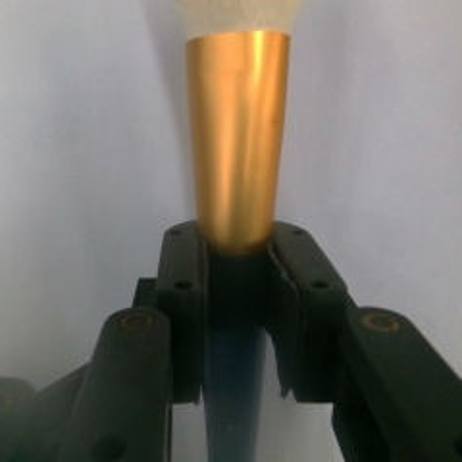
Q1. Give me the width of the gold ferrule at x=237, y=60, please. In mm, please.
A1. 17 millimetres

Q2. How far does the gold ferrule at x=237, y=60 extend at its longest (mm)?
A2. 43 millimetres

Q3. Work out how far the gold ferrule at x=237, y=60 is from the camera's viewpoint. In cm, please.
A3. 7.8 centimetres

